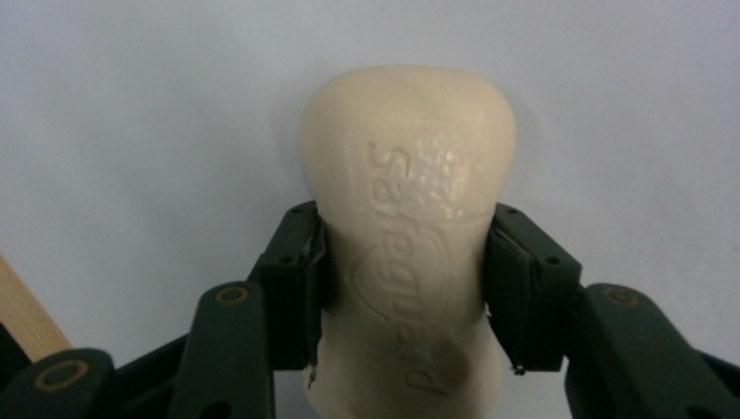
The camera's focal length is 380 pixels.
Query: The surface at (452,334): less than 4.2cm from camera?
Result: no
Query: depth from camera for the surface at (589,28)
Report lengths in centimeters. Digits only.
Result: 11.0
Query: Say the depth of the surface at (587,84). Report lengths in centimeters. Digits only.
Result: 11.1
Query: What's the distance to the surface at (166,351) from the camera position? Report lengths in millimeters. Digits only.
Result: 62
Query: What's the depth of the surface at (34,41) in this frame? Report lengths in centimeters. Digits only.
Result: 11.0
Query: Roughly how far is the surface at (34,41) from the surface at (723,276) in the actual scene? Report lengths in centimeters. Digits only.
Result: 21.8
